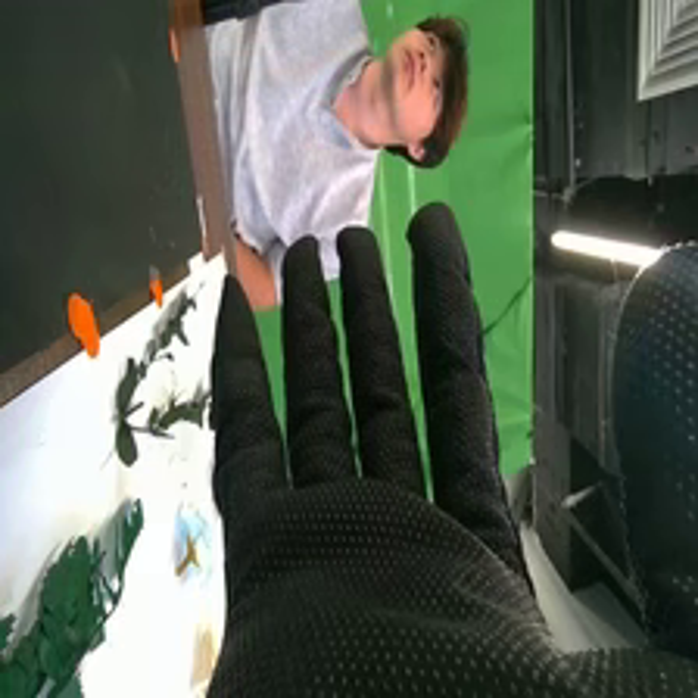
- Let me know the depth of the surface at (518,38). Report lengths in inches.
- Depth: 52.7in.
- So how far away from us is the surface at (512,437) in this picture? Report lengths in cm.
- Approximately 150.2cm.
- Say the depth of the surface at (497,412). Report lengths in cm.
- It's about 148.6cm away.
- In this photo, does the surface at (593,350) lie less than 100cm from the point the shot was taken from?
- No.
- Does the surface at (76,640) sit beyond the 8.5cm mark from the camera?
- Yes.
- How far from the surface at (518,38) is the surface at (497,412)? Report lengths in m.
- ~0.834m
